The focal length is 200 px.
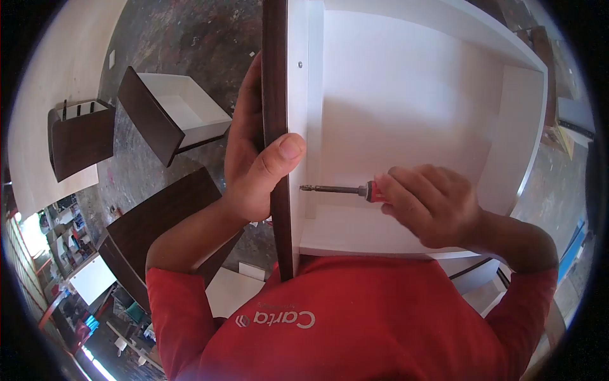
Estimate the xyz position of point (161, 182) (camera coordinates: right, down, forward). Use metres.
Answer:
(-0.927, -0.020, 1.037)

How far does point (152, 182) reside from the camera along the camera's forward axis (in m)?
1.05

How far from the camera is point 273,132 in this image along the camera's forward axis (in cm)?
13.5

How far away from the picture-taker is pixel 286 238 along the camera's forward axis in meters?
0.19

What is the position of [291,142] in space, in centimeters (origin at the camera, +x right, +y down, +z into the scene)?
(-0.7, -2.9, 13.0)

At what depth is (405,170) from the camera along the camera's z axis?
18.4cm

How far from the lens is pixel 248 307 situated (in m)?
0.20

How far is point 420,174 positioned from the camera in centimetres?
17.0

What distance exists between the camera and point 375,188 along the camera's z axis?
196 millimetres

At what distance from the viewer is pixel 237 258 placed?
1.10 meters

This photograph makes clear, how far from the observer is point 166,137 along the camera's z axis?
17.82 inches
